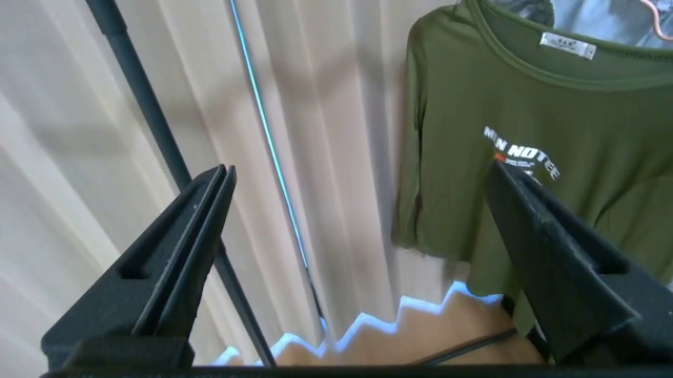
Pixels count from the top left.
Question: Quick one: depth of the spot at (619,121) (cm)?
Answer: 36.5 cm

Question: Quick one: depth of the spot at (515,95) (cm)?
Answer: 40.7 cm

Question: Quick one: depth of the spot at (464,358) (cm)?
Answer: 103.3 cm

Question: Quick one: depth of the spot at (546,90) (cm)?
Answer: 38.6 cm

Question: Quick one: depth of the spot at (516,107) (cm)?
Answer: 41.4 cm

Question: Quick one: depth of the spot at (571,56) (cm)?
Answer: 36.3 cm

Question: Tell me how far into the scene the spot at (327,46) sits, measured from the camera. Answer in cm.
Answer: 52.7 cm

